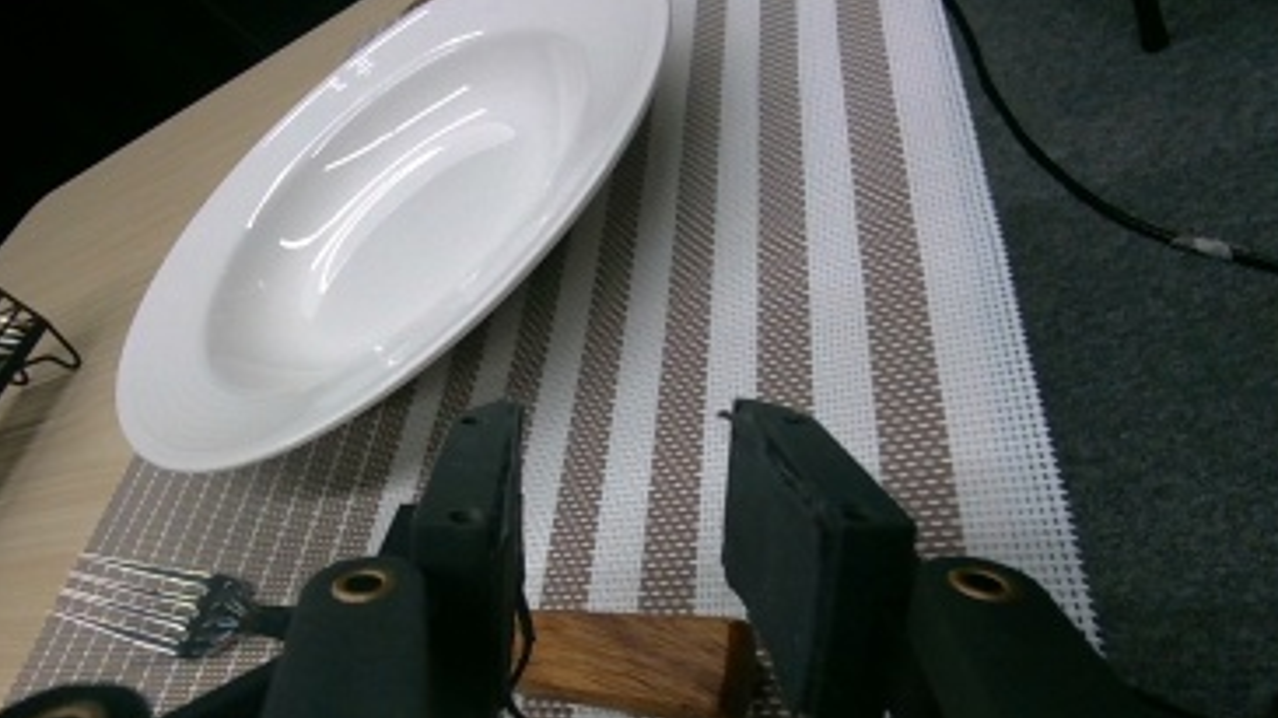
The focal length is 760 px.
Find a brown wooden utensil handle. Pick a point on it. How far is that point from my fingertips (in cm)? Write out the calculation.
Where the fingertips would meet: at (619, 453), depth ≈ 11.2 cm
Brown wooden utensil handle: at (646, 663), depth ≈ 12.8 cm
Forward = object depth − fingertip depth = 12.8 − 11.2 = 1.6 cm
Right of the fingertips ≈ 0.6 cm
Down from the fingertips ≈ 3.6 cm
Total distance = √(forward² + right² + down²) = √(1.6² + 0.6² + 3.6²) = 4.0 cm
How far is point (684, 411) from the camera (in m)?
0.17
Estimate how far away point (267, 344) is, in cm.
26.3
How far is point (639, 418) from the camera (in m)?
0.17
